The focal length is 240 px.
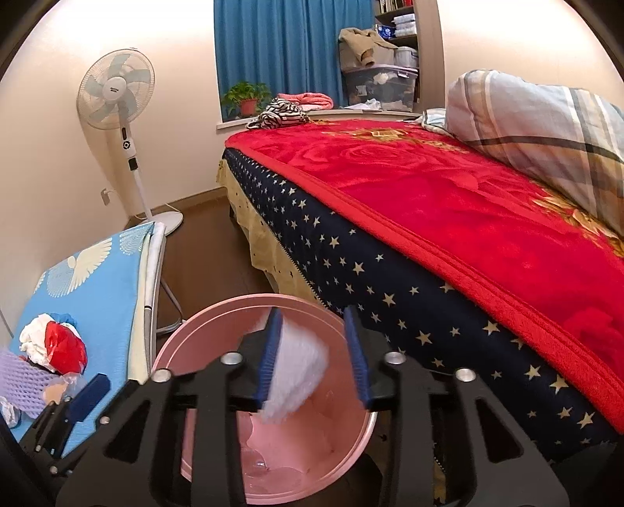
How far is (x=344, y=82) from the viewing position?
195.2 cm

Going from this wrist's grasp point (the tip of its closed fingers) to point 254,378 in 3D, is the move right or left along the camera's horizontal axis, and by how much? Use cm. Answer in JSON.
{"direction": "left", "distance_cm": 2.0}

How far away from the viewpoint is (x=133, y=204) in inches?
48.07

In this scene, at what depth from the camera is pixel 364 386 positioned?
6.9 cm

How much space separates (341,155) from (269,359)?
339 mm

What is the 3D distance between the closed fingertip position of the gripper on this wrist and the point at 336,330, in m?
0.15

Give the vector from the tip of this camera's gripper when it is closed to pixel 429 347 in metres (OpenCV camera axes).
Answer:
(0.078, 0.024, 0.008)

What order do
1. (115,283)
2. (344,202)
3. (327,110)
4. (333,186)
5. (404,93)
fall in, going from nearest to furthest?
(344,202)
(333,186)
(115,283)
(327,110)
(404,93)

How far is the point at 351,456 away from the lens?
0.14 metres

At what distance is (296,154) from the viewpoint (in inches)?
15.86

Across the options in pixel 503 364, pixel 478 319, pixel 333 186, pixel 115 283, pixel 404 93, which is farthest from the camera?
pixel 404 93

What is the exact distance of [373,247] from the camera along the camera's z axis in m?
0.19

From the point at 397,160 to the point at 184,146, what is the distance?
4.599 feet

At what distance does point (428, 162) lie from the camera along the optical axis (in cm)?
31.4

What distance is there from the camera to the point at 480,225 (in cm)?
16.1

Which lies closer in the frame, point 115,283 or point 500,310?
point 500,310

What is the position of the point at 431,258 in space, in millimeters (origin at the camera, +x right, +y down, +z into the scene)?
(79, 1, 145)

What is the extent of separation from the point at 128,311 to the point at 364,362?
348 mm

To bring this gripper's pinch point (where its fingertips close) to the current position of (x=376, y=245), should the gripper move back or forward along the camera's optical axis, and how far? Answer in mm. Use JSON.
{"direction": "forward", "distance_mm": 55}

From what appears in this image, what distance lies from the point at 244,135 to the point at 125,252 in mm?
605

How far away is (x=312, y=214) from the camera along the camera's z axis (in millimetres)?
260

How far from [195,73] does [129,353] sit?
1.53 meters

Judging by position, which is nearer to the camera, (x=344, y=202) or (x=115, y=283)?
(x=344, y=202)

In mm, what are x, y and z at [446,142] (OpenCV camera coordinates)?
(381, -320, 544)

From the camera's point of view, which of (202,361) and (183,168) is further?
(183,168)

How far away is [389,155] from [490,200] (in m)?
0.19

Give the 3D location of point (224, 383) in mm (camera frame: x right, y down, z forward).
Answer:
(-27, 39, 63)
